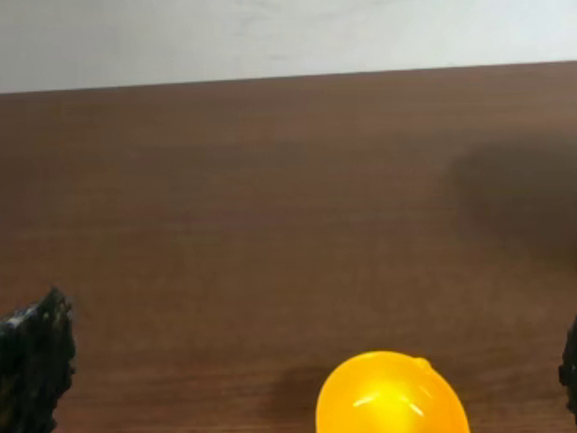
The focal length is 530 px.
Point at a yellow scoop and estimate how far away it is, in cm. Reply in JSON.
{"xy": [386, 397], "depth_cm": 24.3}
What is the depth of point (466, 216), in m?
0.387
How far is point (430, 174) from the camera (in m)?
0.438
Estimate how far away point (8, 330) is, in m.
0.078
